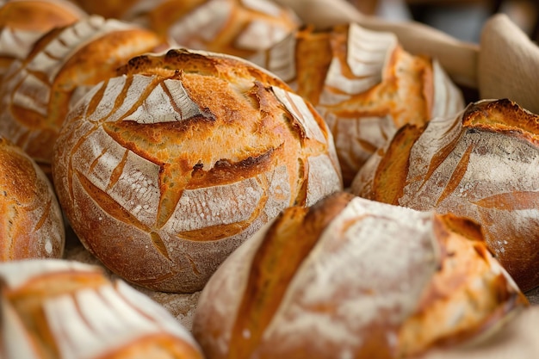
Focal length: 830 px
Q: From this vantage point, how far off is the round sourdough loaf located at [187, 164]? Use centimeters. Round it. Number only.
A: 61
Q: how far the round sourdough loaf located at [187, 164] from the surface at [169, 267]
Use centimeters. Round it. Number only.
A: 8
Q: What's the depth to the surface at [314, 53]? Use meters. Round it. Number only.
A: 0.80
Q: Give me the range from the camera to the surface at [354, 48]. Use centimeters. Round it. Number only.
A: 80
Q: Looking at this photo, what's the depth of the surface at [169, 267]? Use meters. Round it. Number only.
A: 0.64
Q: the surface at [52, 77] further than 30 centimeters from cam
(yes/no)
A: yes
